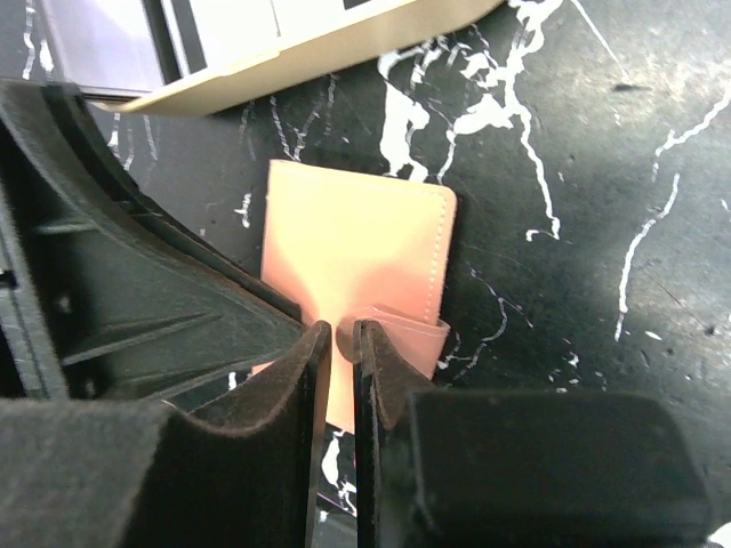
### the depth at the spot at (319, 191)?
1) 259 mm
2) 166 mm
2) 166 mm

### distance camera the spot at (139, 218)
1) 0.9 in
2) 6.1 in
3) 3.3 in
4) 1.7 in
2) 6.1 in

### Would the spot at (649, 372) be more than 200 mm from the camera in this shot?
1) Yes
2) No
2) No

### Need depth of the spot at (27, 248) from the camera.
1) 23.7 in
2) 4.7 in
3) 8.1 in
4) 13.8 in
2) 4.7 in

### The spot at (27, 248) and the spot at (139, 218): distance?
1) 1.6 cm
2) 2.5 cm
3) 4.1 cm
3) 4.1 cm

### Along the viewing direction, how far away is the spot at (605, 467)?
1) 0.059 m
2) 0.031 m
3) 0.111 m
2) 0.031 m

